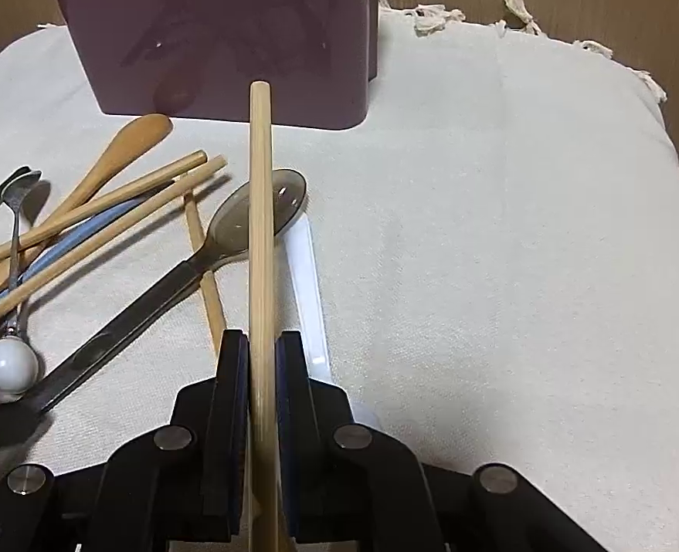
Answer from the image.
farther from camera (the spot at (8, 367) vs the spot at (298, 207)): spot at (298, 207)
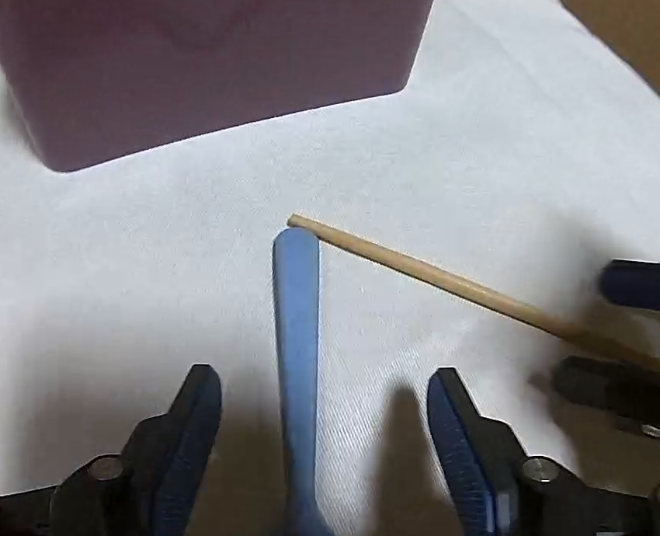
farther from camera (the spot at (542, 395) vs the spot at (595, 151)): spot at (595, 151)
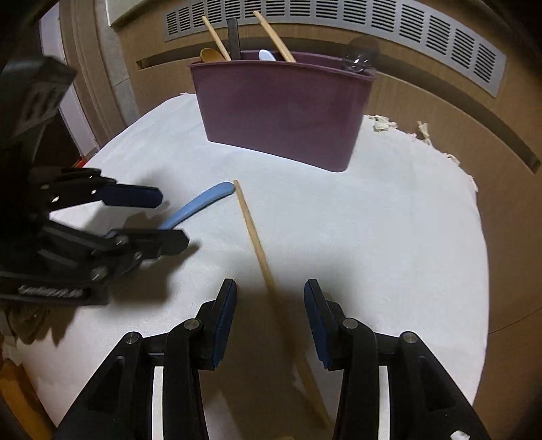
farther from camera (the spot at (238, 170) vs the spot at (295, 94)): spot at (238, 170)
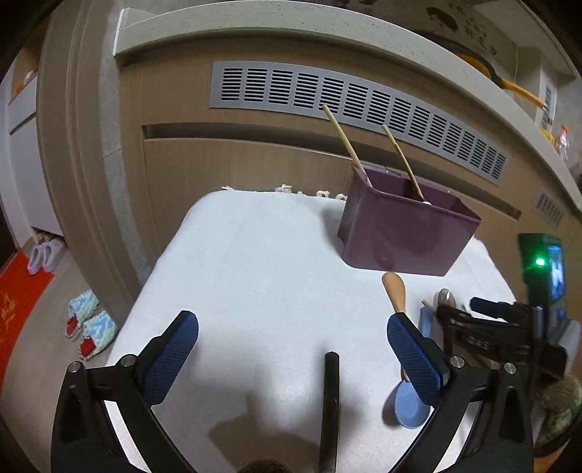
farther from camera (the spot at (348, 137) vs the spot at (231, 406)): spot at (348, 137)
